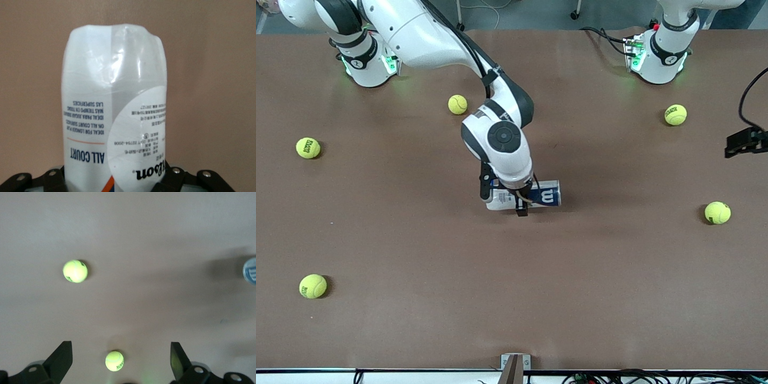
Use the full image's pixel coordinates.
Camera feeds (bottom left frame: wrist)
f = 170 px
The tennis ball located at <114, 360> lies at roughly 600 millimetres from the camera.
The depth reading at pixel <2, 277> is 550 millimetres.
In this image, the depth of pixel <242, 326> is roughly 618 millimetres.
